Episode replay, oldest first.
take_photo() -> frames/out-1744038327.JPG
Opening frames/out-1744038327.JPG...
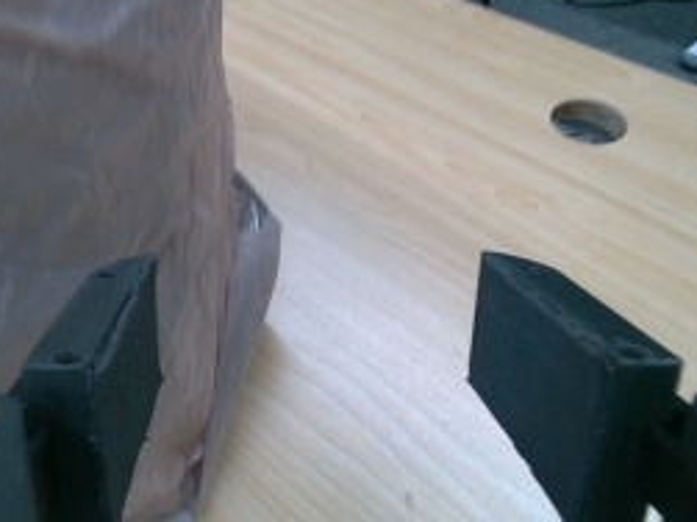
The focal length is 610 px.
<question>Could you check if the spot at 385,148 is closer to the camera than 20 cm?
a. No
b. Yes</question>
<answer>a</answer>
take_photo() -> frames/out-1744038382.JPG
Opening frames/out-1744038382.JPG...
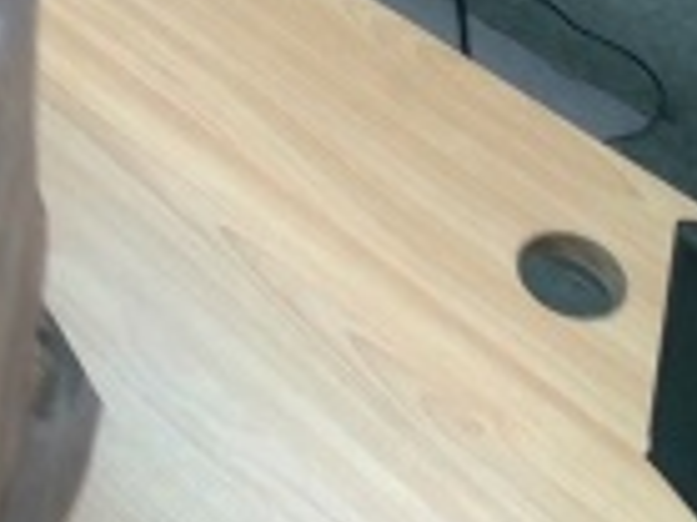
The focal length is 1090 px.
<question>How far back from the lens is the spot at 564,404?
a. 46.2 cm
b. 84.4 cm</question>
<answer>a</answer>
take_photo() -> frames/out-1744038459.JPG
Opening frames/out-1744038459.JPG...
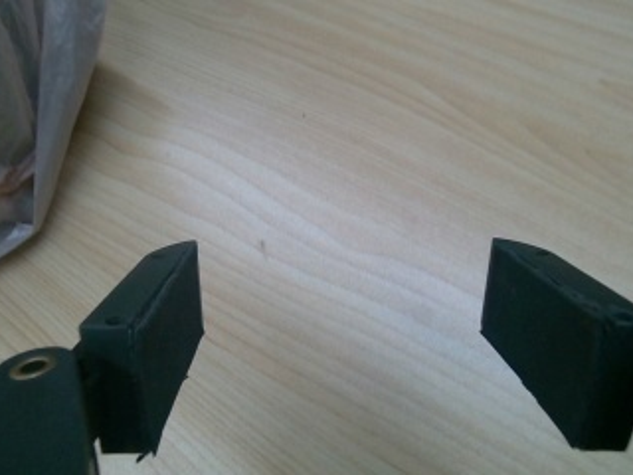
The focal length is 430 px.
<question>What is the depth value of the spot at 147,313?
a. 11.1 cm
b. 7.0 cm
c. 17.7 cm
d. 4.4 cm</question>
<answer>b</answer>
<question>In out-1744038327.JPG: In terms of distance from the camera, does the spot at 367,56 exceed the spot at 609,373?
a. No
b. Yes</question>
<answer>b</answer>
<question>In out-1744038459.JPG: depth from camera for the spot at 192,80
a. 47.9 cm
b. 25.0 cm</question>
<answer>b</answer>
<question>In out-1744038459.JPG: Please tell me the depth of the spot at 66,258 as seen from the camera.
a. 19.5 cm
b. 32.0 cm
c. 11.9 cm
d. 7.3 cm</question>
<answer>a</answer>
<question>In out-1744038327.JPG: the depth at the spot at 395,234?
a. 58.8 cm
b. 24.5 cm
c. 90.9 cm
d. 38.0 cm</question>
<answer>d</answer>
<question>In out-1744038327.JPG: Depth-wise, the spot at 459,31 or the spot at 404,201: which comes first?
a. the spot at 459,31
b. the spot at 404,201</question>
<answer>b</answer>
